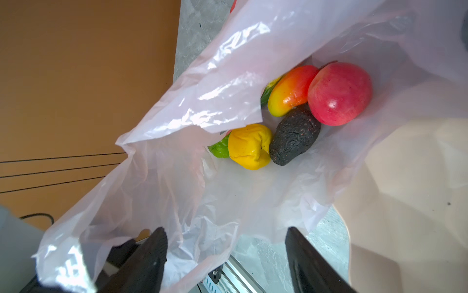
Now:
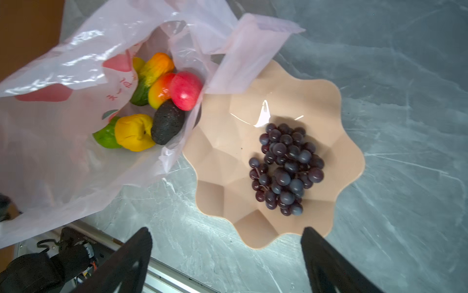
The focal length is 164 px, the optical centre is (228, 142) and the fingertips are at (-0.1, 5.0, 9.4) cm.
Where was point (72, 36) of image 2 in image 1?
[214, 45]
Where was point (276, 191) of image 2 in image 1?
out of view
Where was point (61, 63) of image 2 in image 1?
[201, 95]
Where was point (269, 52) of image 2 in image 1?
out of view
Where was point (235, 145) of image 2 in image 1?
[434, 195]
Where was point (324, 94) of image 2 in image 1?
out of view
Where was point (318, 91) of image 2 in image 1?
out of view
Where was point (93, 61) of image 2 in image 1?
[246, 87]
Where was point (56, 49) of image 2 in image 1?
[193, 70]
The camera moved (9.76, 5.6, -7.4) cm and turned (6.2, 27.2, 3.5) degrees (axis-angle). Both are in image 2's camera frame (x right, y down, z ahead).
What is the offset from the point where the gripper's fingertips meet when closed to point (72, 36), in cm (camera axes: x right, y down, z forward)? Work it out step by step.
Same point in image 1: (214, 45)
Lens distortion: small
With the camera's turn undone = (214, 45) rotated by (-6.2, -27.2, -3.5) degrees = (122, 57)
Disparity in x = 122 - 72 = 50 px
Pixels from centre = 122 - 228 = -106 px
Depth = (focal length * move right - pixels from centre * move ahead) / disparity = (164 * 9.76 - (-106) * (-7.4)) / 50 = (1600.64 - 784.4) / 50 = 816.24 / 50 = 16.3 cm
Right of the camera ~ -15.5 cm
Down from the camera ~ -9.8 cm
Offset = (right, down, depth) - fingertips = (-15.5, -9.8, 16.3) - (-0.1, 5.0, 9.4) = (-15.4, -14.8, 6.9) cm
Would closing now pinch that exact spot? no
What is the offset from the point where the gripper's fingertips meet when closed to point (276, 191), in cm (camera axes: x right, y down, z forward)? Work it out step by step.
Same point in image 1: out of view, so can't triangulate
Depth ~ 23.1 cm
Right of the camera ~ 6.8 cm
Down from the camera ~ 6.4 cm
Offset = (right, down, depth) - fingertips = (6.8, 6.4, 23.1) - (-0.1, 5.0, 9.4) = (6.9, 1.4, 13.7) cm
Would closing now pinch that exact spot? no
